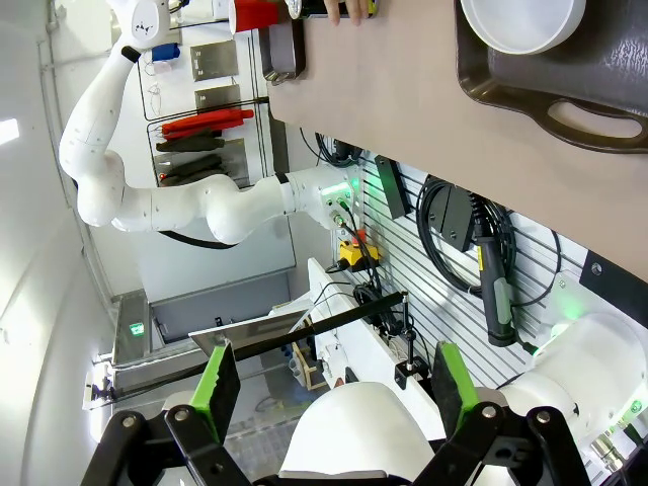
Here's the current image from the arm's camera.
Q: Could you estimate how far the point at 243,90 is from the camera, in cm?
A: It's roughly 382 centimetres from the lens.
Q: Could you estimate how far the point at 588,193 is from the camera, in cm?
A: It's roughly 25 centimetres from the lens.
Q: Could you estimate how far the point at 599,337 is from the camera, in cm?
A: It's roughly 34 centimetres from the lens.
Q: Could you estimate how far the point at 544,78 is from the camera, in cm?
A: It's roughly 25 centimetres from the lens.
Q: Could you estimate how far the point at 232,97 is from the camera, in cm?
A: It's roughly 381 centimetres from the lens.
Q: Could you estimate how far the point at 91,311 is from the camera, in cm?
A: It's roughly 334 centimetres from the lens.
